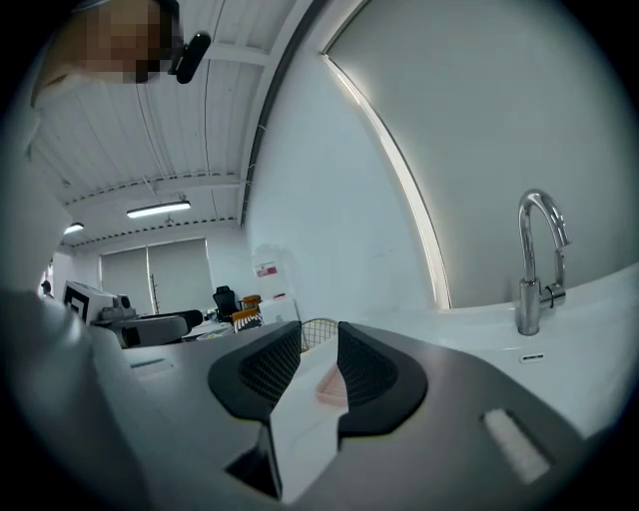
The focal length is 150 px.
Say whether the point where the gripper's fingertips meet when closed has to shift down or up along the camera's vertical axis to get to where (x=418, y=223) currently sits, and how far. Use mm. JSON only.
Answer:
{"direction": "up", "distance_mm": 144}

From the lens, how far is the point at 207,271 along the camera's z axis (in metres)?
3.289

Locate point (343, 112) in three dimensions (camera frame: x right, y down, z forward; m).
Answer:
(0.105, -0.623, 0.534)

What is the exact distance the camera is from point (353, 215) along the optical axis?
58.9 centimetres

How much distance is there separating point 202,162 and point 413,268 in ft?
9.218

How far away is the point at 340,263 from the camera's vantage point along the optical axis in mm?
696

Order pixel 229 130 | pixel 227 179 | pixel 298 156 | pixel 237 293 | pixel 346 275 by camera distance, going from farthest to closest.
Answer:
1. pixel 237 293
2. pixel 227 179
3. pixel 229 130
4. pixel 298 156
5. pixel 346 275

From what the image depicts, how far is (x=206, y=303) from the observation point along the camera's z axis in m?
3.113

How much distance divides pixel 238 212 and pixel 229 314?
237.2cm

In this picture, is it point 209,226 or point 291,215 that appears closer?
point 291,215

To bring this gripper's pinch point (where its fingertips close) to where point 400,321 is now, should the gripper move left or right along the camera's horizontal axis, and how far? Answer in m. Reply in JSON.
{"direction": "right", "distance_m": 0.253}

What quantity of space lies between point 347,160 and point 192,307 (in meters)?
4.410

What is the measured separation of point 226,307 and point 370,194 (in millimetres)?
3769

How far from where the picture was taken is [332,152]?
2.102 feet

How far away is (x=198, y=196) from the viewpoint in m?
2.372

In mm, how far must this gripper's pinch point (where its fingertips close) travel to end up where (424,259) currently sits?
417

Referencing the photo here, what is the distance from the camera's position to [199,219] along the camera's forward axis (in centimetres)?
314.4

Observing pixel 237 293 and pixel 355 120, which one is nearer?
pixel 355 120

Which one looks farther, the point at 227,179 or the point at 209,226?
the point at 209,226

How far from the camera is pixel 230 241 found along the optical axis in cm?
361.1

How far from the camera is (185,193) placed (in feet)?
7.039

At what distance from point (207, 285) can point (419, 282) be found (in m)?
4.298

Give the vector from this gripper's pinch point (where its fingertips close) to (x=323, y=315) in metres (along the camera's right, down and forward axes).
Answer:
(0.027, 0.341, 0.759)

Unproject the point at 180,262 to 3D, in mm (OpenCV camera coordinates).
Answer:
(-3538, 314, 2991)

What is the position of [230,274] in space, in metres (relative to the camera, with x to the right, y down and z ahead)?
(-2.268, 0.613, 3.434)

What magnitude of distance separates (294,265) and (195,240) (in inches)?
147.56

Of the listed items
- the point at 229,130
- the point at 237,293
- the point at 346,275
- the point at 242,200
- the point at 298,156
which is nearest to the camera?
the point at 346,275
